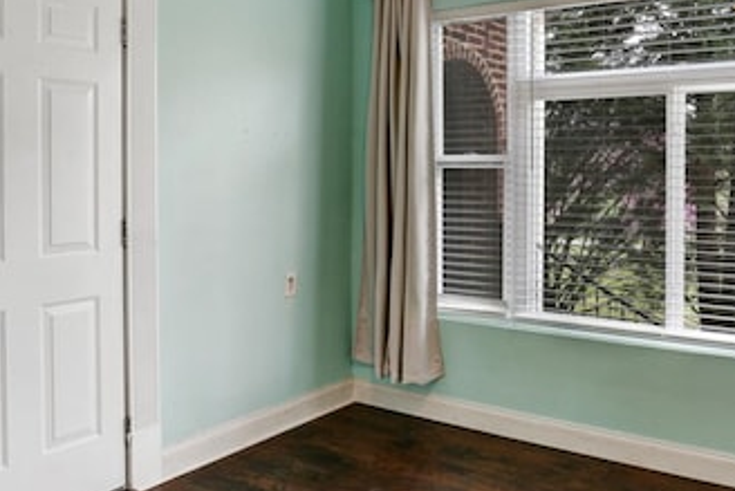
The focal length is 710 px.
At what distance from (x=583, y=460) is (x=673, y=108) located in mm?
1610

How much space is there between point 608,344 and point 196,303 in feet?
6.06

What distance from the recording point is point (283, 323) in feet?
12.0

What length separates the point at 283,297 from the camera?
11.9 feet

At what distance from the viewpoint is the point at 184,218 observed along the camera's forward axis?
10.3 feet

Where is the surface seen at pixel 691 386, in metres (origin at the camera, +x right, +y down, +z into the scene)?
(1.38, 0.59, 2.95)

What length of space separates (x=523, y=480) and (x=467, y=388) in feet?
2.26

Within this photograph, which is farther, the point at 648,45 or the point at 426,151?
the point at 426,151

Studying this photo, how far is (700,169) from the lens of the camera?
9.43ft

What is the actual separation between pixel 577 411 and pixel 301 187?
68.5 inches

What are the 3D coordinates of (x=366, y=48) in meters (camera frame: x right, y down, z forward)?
(0.00, -1.10, 3.84)

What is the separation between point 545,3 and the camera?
10.4 feet

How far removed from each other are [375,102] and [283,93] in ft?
1.58

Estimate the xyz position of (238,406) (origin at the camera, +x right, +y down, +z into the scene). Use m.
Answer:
(-0.59, 0.74, 3.45)

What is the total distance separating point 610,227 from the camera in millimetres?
3153

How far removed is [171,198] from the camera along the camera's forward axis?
3080mm

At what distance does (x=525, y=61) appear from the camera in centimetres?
332

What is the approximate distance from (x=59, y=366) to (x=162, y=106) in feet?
3.56

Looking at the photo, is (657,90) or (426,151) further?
(426,151)

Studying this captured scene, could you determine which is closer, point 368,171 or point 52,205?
point 52,205

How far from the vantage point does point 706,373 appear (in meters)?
2.91
